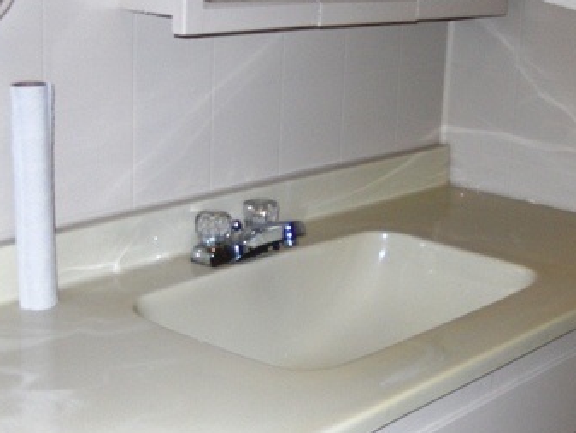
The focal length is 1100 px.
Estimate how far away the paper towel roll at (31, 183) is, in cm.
134.6
